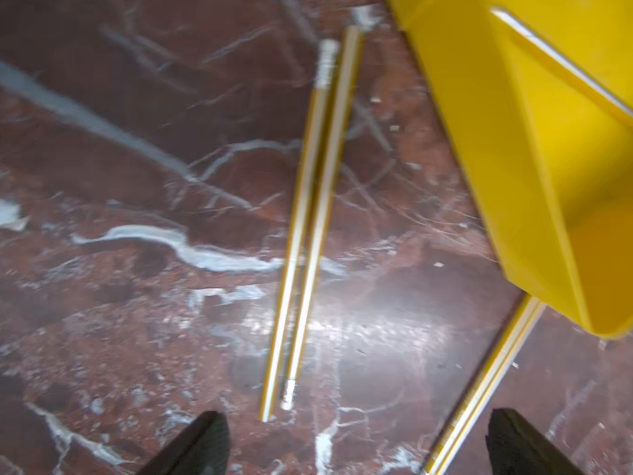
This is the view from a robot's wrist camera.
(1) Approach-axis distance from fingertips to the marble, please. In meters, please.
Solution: The marble: 0.081 m.
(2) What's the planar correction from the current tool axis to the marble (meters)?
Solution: Shift it 0.103 m left and 0.083 m up.
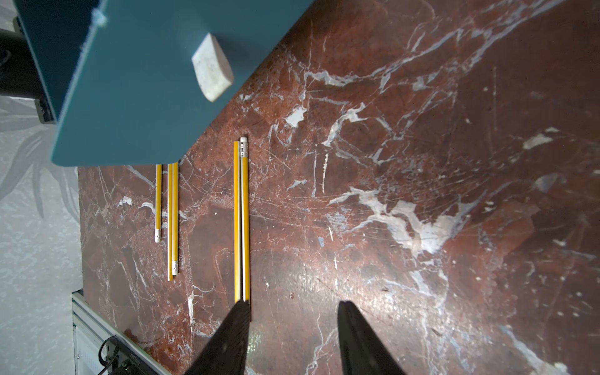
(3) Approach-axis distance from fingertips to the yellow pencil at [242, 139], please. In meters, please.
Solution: The yellow pencil at [242, 139]: 0.153 m.
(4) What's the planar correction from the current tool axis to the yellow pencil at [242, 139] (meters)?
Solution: Shift it 0.054 m left and 0.032 m up.
